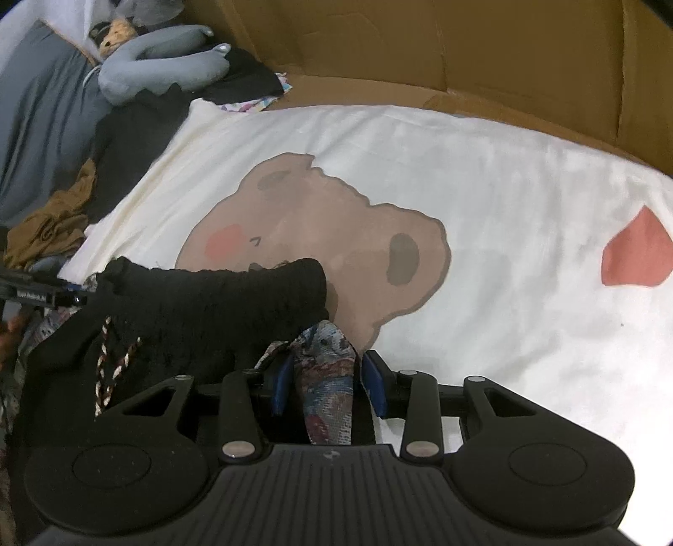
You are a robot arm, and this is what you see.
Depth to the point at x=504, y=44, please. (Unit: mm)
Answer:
about 198 mm
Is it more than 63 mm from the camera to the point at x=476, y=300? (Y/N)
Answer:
Y
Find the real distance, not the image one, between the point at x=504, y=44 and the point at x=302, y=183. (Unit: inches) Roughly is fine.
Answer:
about 10 in
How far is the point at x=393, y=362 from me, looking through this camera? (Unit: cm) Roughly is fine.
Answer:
about 15 cm
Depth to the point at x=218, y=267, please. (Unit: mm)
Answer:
about 232 mm
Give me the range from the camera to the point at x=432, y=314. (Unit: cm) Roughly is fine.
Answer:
about 16 cm
